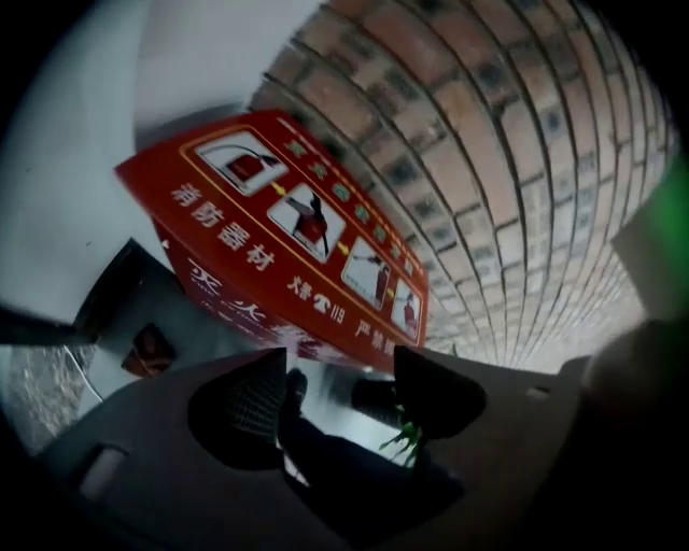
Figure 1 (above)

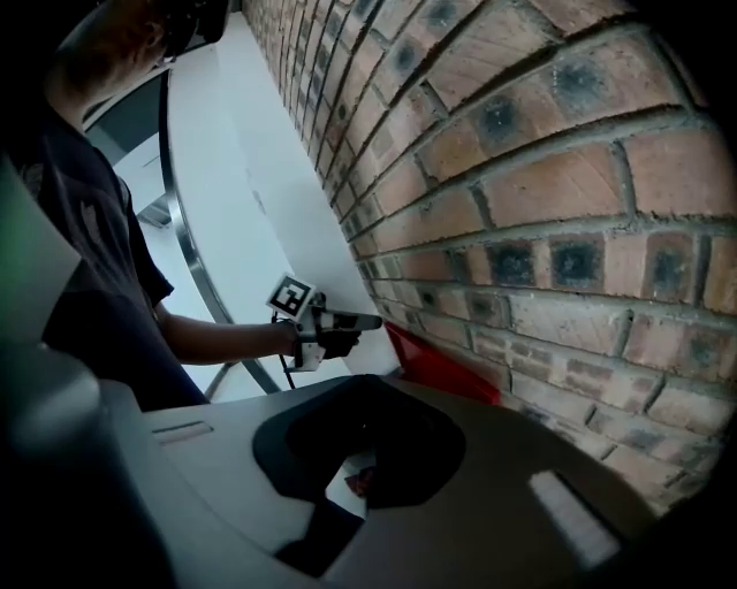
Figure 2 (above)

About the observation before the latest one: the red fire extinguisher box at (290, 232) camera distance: 125 mm
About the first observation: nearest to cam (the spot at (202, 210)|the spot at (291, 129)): the spot at (202, 210)
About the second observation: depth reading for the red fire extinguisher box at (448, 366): 312 mm
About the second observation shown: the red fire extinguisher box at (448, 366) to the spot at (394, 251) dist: 251 mm
